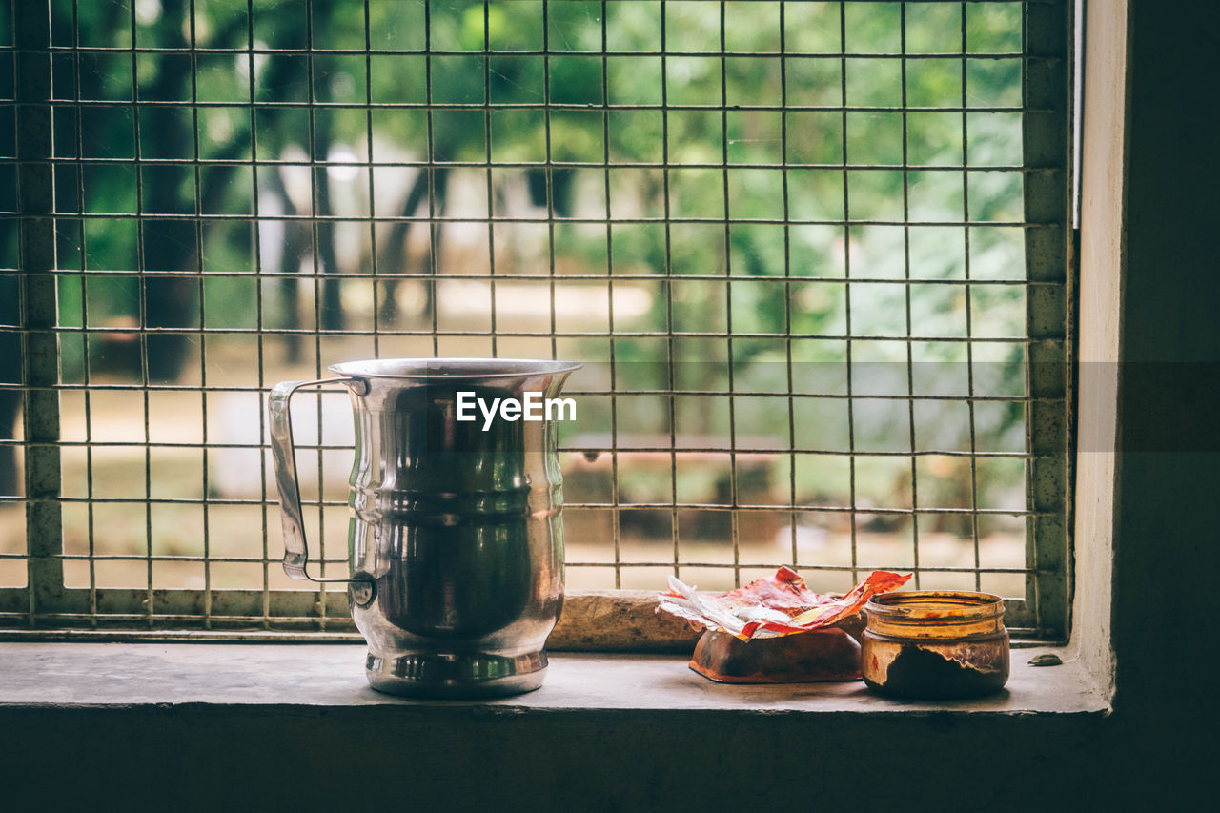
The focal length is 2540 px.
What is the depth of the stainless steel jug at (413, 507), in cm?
149.4
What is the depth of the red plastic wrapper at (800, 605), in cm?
157.1
